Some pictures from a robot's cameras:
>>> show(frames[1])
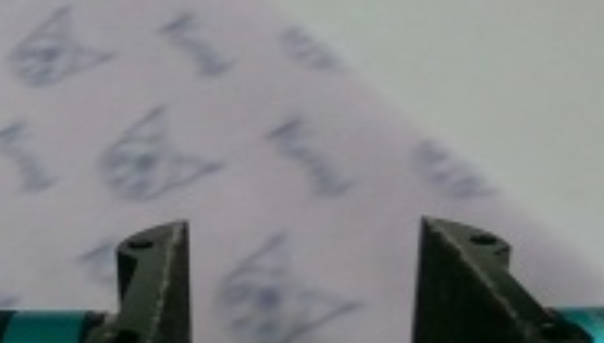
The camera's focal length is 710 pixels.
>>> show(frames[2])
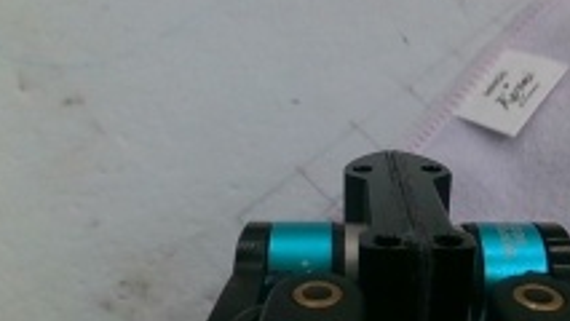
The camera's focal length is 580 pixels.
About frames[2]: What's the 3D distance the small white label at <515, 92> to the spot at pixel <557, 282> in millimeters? roughly 97 mm
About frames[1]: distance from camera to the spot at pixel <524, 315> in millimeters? roughly 79 mm
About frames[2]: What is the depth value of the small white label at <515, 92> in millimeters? roughly 158 mm
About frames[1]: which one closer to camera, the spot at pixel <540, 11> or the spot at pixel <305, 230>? the spot at pixel <305, 230>
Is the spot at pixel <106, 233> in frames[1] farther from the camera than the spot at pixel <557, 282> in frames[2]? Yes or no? yes
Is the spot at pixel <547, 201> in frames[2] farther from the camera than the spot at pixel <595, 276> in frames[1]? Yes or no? no
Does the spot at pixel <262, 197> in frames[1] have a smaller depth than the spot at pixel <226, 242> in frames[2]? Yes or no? no
